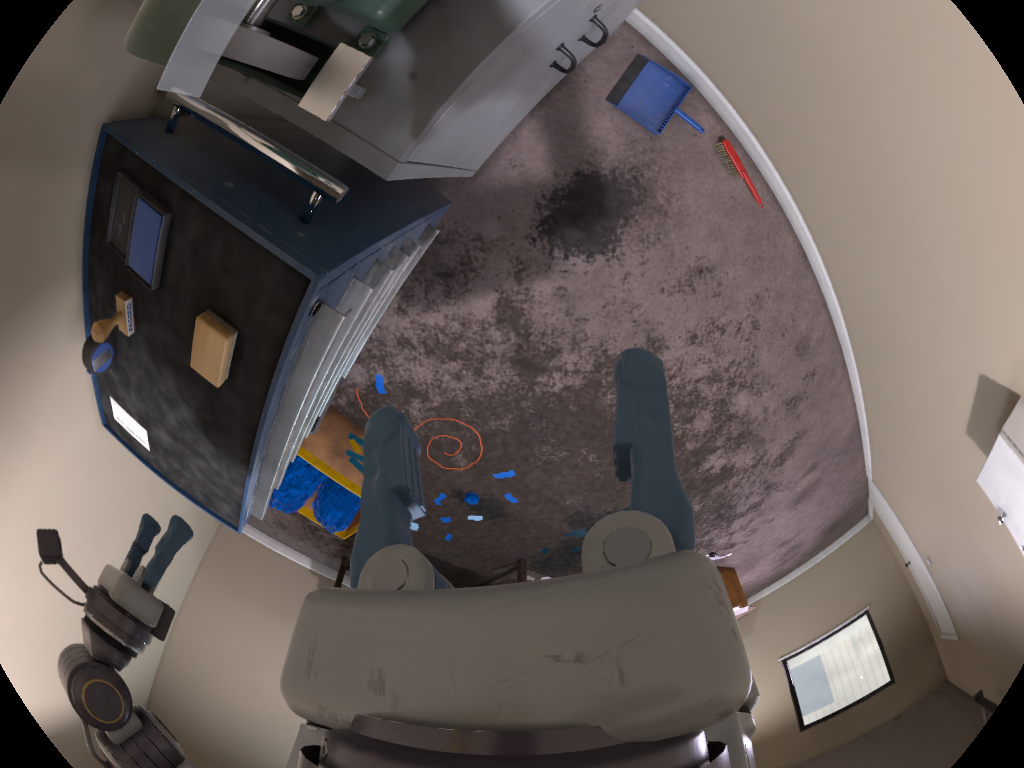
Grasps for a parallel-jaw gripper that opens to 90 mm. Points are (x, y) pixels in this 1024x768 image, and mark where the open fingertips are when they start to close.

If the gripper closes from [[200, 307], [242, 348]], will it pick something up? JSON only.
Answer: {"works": true}

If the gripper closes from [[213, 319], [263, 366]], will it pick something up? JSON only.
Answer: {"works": false, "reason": "finger_hits_object"}

